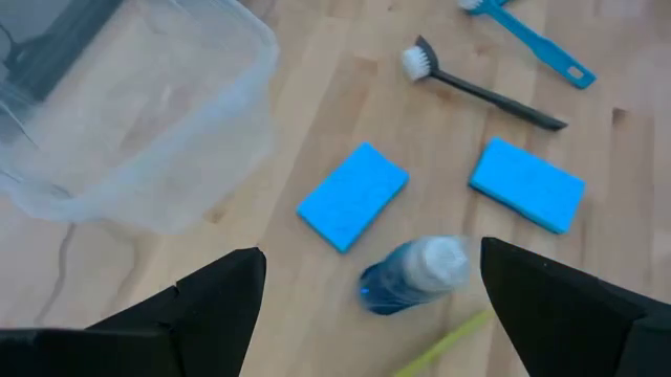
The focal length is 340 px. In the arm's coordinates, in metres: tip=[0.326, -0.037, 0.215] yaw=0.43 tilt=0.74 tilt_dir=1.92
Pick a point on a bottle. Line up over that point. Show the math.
Bottle: at (415, 274)
Going straight down, the gripper lands at: (331, 303)
Error right in the picture ~ 0.036 m
Error up in the picture ~ 0.003 m
Picture right, in the arm's axes = (cos(yaw), sin(yaw)) = (cos(0.43), sin(0.43)) = (0.909, 0.417)
Picture up, in the arm's axes = (-sin(yaw), cos(yaw)) = (-0.417, 0.909)
Move = error right * picture right + error up * picture up = 0.036 * (0.909, 0.417) + 0.003 * (-0.417, 0.909) = (0.031, 0.018) m
Target = tip + move = (0.326, -0.037) + (0.031, 0.018) = (0.357, -0.019) m
Length of the move = sqrt(0.031**2 + 0.018**2) = 0.036 m
Lined up before the move (within 0.02 m)? 0.036 >= 0.02, so no
